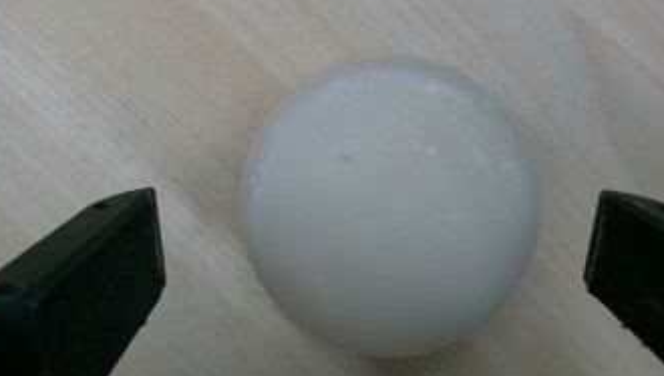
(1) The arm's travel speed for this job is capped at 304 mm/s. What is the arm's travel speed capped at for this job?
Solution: The arm's travel speed is capped at 304 mm/s.
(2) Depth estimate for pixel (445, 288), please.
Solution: about 90 mm
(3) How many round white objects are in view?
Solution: Just one
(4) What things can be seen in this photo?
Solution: A round white object, two black gripper fingers, a wood-grain surface
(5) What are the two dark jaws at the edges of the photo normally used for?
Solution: They are normally used for gripping and holding objects.
